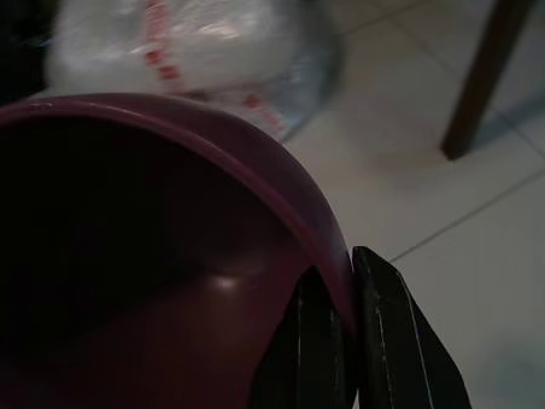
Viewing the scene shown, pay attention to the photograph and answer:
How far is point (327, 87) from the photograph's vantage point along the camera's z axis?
1.035m

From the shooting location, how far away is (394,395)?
66 millimetres

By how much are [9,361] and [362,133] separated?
2.955ft

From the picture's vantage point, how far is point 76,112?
7.9 cm

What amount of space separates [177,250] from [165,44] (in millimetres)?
725

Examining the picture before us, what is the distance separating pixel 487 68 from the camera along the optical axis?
2.473ft

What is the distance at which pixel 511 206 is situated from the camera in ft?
2.801

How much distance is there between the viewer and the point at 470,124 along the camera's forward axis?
85.1cm

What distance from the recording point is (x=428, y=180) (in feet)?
2.928

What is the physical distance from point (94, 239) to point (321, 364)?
8.3 centimetres

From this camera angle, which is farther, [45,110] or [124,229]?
[124,229]

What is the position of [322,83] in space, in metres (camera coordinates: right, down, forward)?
(0.103, -0.244, 1.001)

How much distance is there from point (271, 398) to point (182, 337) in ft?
0.250

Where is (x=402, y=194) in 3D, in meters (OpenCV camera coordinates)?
(0.234, -0.017, 0.879)

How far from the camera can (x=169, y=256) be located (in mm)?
146

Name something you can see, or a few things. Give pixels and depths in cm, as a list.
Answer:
- maroon bowl [109, 281]: 13.8 cm

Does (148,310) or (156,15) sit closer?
(148,310)

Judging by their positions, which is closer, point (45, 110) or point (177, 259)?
point (45, 110)
